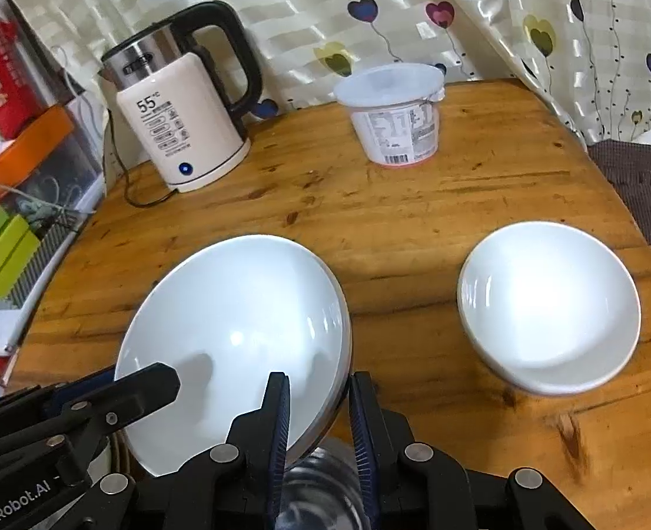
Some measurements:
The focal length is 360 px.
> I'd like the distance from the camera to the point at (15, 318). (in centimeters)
45.3 cm
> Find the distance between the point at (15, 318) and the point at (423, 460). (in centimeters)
68.0 cm
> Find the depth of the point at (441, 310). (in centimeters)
25.3 cm
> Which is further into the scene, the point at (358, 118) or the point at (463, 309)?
the point at (358, 118)
